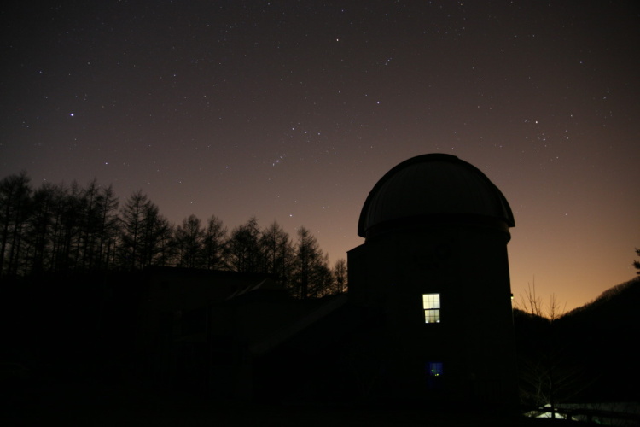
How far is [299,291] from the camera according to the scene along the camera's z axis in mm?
50656

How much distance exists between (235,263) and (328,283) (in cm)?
1128

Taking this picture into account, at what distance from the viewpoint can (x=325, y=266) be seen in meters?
53.0

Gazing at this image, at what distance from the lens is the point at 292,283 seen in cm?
5012

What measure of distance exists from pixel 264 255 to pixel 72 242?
772 inches

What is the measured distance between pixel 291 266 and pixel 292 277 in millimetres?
1284

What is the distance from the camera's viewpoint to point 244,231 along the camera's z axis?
51781 mm

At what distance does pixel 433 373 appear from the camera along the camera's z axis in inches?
743

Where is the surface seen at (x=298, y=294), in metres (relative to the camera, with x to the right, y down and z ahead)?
(-2.52, 9.34, 50.66)

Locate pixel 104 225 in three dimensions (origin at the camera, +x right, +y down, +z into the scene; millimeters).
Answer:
(-22036, 1178, 44750)

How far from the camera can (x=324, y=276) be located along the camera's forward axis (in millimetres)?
51875

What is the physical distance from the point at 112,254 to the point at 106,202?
5.62 meters

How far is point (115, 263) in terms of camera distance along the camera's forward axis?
4441 centimetres

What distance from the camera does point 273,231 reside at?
170 ft

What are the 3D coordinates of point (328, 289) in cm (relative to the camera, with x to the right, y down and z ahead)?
(98, 915, 5300)

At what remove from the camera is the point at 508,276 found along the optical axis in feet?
66.7
